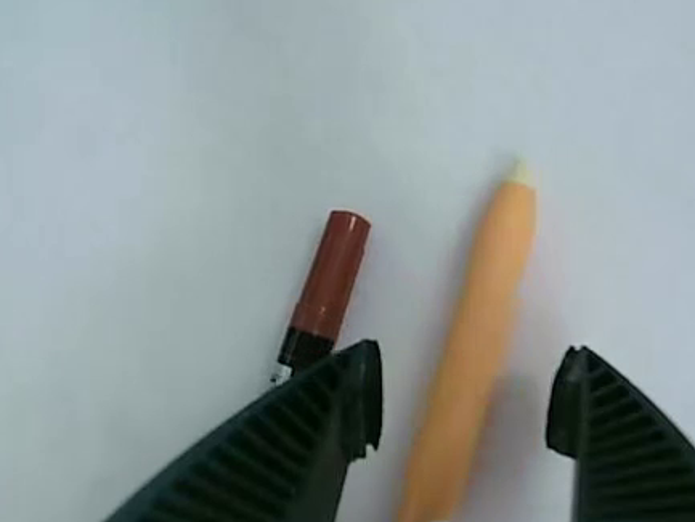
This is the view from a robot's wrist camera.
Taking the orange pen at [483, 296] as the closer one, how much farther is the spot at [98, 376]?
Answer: 2.9 centimeters
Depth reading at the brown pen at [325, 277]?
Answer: 15.7 centimeters
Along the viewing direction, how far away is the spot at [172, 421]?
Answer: 16.9 centimeters
